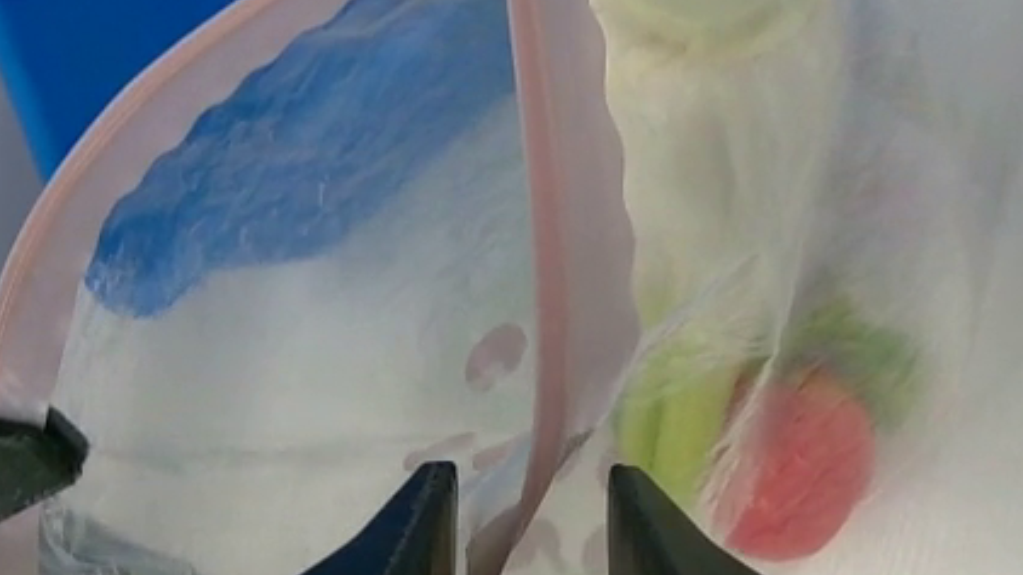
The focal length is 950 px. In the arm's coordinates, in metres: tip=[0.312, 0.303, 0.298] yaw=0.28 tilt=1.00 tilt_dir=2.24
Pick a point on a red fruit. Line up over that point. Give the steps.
Red fruit: pixel (808, 450)
Spot straight below the gripper: (887, 423)
Offset right in the picture ≈ -0.022 m
Offset up in the picture ≈ -0.008 m
Picture right, in the arm's axes = (cos(yaw), sin(yaw)) = (cos(0.28), sin(0.28)) = (0.961, 0.276)
Picture up, in the arm's axes = (-sin(yaw), cos(yaw)) = (-0.276, 0.961)
Move = offset right × picture right + offset up × picture up = -0.022 × (0.961, 0.276) + (-0.008) × (-0.276, 0.961) = (-0.019, -0.014) m
New position = tip + move = (0.312, 0.303) + (-0.019, -0.014) = (0.293, 0.289) m
Distance to move = √((-0.019)² + (-0.014)²) = 0.024 m
Lined up before the move (within 0.02 m)? 0.024 ≥ 0.02, so no
